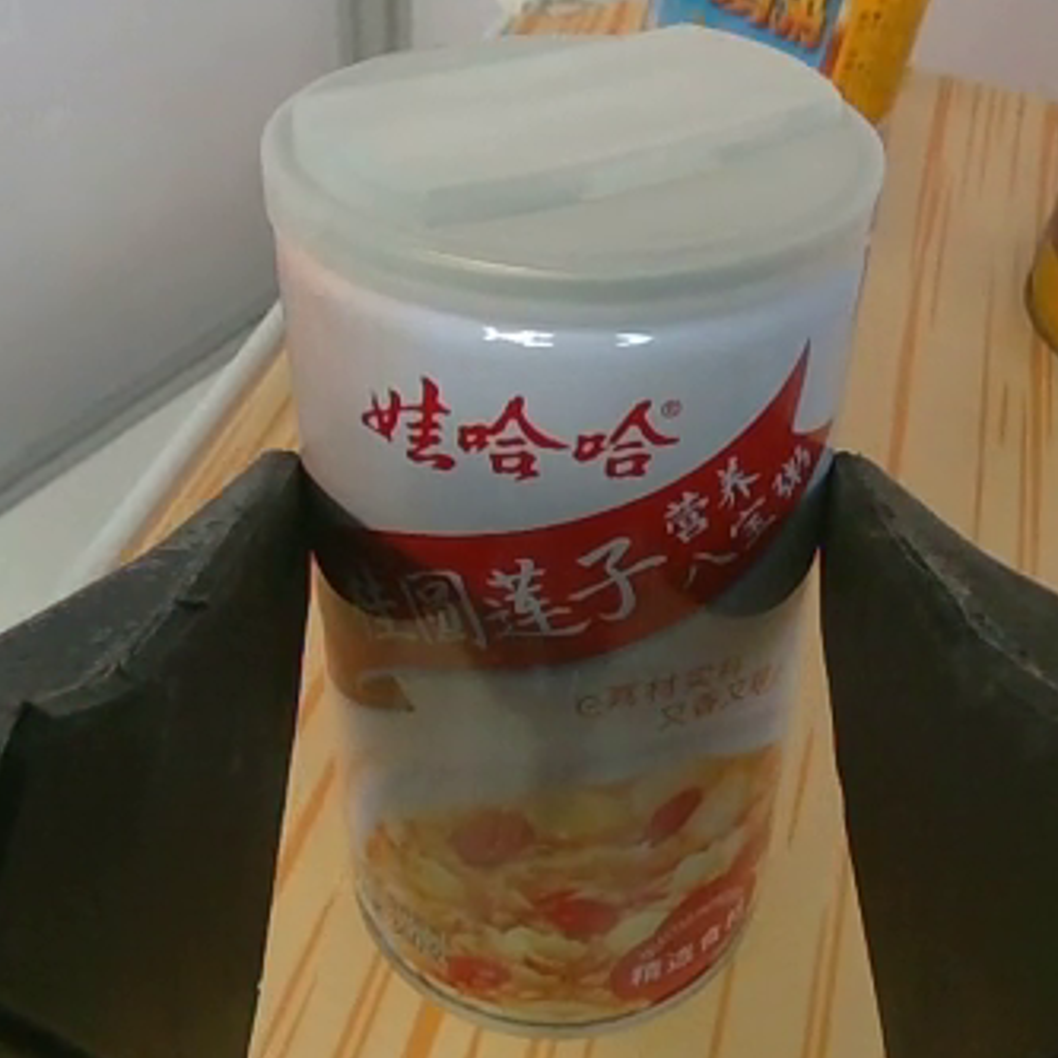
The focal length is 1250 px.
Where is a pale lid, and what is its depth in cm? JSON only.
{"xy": [675, 163], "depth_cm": 12.2}
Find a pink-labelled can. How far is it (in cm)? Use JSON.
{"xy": [573, 258], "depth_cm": 10.8}
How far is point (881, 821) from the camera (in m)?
0.12
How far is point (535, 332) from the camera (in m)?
0.11
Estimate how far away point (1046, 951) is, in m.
0.08
